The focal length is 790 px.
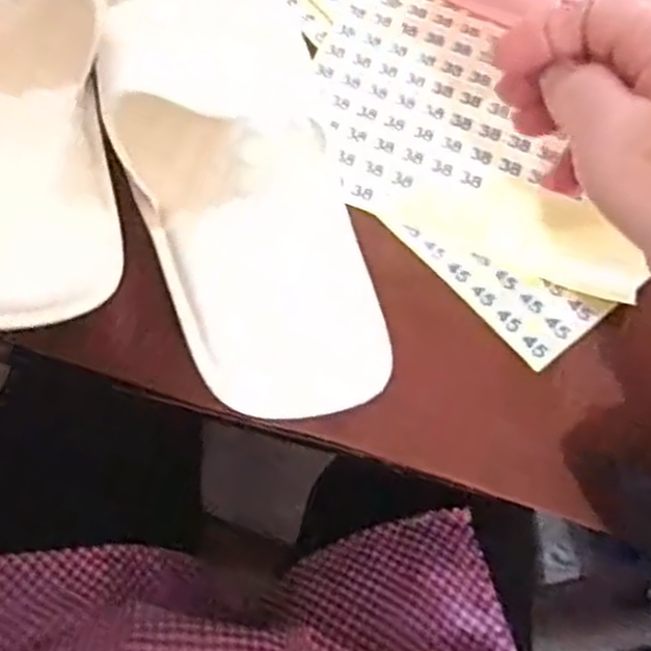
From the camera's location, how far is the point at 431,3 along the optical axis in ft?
1.323

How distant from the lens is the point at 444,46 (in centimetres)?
39.4

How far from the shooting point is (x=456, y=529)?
1.871 ft

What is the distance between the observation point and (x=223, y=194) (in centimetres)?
33.1

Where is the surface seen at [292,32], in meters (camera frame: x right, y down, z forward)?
(-0.016, -0.143, 0.372)

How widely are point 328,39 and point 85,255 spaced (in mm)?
173

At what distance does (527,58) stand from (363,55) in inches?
4.18

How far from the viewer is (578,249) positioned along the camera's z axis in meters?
0.361

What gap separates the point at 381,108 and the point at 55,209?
0.542 feet

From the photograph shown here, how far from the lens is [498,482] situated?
32.5cm

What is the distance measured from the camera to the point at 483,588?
1.791 feet

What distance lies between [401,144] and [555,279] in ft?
0.294

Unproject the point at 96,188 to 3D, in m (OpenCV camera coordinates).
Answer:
(-0.094, -0.056, 0.308)

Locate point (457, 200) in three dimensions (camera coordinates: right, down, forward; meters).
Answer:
(0.057, -0.058, 0.364)

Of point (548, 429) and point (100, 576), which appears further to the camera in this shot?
point (100, 576)

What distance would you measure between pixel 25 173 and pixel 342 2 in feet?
0.645

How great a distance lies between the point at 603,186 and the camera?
26.1cm

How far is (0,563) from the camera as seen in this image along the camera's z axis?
0.480 meters

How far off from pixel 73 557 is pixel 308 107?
1.036 ft
